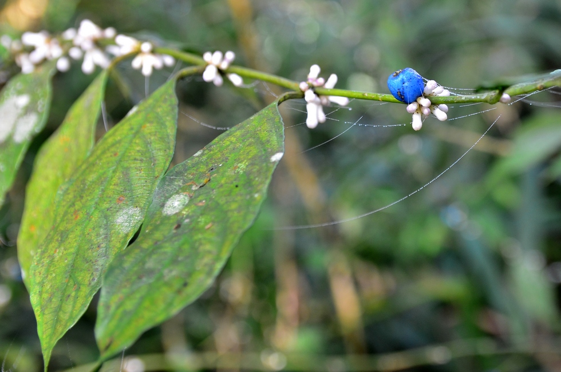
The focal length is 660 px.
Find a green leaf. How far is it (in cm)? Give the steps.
Location: (99, 214)
Edges: (44, 363), (173, 81)
Span in pixels = √((173 − 44)² + (363 − 81)²) = 310 px
Physical span ≈ 7.6 cm
Depth = focal length × physical span / span in pixels = 660 × 7.6 / 310 = 16.2 cm
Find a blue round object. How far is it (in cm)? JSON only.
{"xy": [406, 85], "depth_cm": 16.2}
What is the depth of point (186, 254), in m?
0.14
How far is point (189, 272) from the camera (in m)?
0.14
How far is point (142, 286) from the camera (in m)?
0.14
